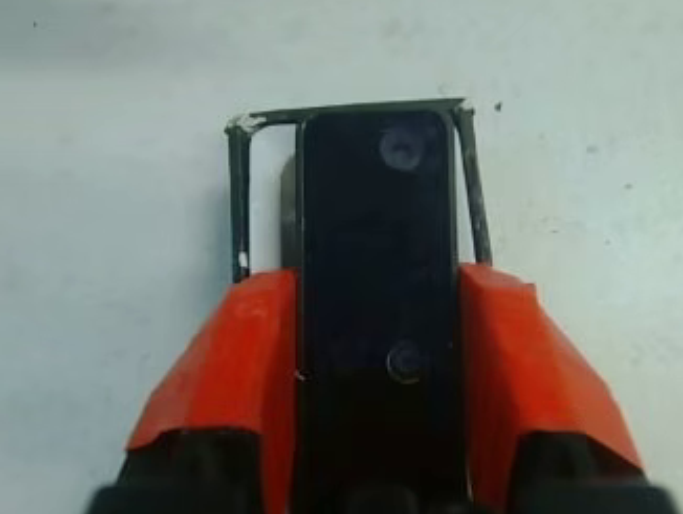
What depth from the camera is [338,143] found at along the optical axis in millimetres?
115

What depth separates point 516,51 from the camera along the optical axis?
152 mm

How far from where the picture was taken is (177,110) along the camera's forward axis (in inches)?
6.19

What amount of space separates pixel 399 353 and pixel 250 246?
0.04 m

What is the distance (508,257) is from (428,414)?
47 millimetres

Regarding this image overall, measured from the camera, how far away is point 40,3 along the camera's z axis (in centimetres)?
17.4

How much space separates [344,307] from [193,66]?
84 millimetres

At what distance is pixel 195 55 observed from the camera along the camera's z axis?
16.3cm

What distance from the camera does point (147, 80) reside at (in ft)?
0.53

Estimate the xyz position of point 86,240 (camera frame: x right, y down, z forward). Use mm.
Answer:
(-58, -3, 147)

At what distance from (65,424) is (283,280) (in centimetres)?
6.2

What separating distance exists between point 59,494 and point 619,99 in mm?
149

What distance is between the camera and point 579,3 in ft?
0.51

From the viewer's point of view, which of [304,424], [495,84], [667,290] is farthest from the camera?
[495,84]

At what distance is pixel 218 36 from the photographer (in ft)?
0.54

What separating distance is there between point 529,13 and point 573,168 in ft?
0.14

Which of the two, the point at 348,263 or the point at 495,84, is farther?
the point at 495,84

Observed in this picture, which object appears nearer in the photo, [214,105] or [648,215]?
[648,215]

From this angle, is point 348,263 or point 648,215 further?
point 648,215

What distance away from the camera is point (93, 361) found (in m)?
0.14

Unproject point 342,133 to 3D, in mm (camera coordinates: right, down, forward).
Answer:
(0, -22, 116)

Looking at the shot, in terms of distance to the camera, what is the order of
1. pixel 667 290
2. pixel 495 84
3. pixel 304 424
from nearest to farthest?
pixel 304 424 < pixel 667 290 < pixel 495 84

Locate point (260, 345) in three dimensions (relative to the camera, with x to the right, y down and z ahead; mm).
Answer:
(-12, 13, 90)
